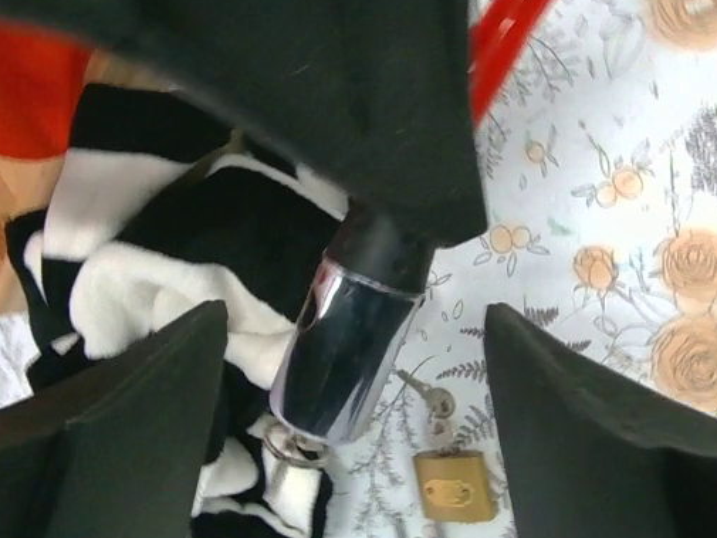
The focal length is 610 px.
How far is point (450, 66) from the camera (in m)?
0.112
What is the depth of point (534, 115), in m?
0.277
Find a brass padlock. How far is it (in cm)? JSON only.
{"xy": [452, 471], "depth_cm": 29.3}
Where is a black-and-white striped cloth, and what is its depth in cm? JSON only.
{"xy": [142, 247], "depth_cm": 27.7}
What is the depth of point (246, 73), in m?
0.095
